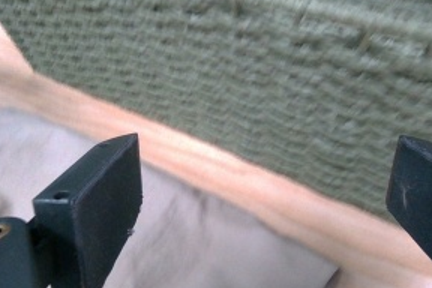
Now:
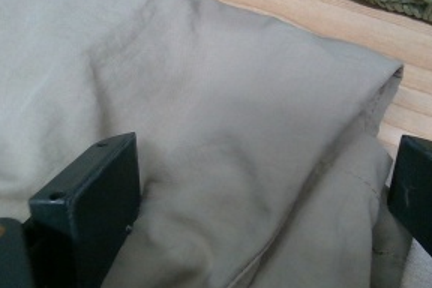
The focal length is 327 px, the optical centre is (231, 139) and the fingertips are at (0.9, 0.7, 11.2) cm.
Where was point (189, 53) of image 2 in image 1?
[198, 242]
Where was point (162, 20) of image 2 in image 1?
[180, 216]
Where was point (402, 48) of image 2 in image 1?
[349, 234]
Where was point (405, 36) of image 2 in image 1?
[351, 225]
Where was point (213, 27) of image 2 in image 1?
[214, 223]
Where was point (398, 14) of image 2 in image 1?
[347, 204]
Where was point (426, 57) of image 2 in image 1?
[365, 244]
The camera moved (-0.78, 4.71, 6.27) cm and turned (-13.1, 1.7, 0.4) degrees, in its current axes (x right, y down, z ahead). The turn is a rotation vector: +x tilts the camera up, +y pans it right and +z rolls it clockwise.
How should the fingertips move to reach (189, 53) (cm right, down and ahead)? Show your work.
In image 1: (198, 242)
Lens distortion: small
Without the rotation = (198, 242) rotated by (13.1, -1.7, -0.4) degrees = (190, 165)
Disparity in y = 165 − 53 = 112 px
Pixels from centre = 165 − 139 = 26 px
Depth = (focal length × move down − pixels from centre × move ahead) / disparity = (327 × 4.71 − 26 × 6.27) / 112 = (1540.17 − 163.02) / 112 = 1377.15 / 112 = 12.3 cm
Right of the camera = (x − centre x) × depth / focal length = (189 − 231) × 12.3 / 327 = -1.6 cm
Down from the camera = (y − centre y) × depth / focal length = (53 − 139) × 12.3 / 327 = -3.2 cm
Offset = (right, down, depth) − fingertips = (-1.6, -3.2, 12.3) − (0.9, 0.7, 11.2) = (-2.5, -3.9, 1.1) cm
Between the fingers? no
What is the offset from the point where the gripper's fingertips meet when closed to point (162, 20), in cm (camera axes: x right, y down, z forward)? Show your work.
In image 1: (180, 216)
Lens distortion: small
Without the rotation = (180, 216) rotated by (13.1, -1.7, -0.4) degrees = (172, 140)
Disparity in y = 140 − 20 = 120 px
Pixels from centre = 140 − 139 = 1 px
Depth = (focal length × move down − pixels from centre × move ahead) / disparity = (327 × 4.71 − 1 × 6.27) / 120 = (1540.17 − 6.27) / 120 = 1533.9 / 120 = 12.8 cm
Right of the camera = (x − centre x) × depth / focal length = (162 − 231) × 12.8 / 327 = -2.7 cm
Down from the camera = (y − centre y) × depth / focal length = (20 − 139) × 12.8 / 327 = -4.7 cm
Offset = (right, down, depth) − fingertips = (-2.7, -4.7, 12.8) − (0.9, 0.7, 11.2) = (-3.6, -5.4, 1.6) cm
Between the fingers? no
